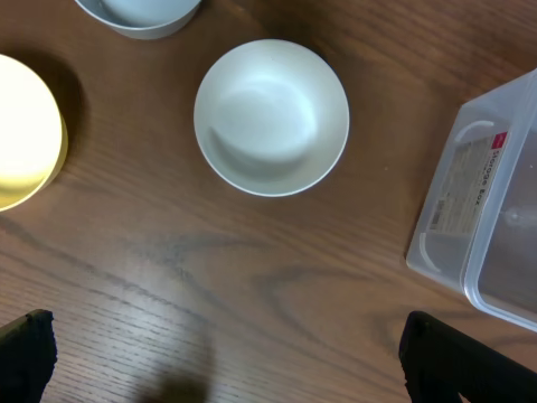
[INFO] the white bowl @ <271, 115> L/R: right
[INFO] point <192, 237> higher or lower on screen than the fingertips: higher
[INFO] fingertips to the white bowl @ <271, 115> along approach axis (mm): 251
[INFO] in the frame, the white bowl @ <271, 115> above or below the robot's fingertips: above
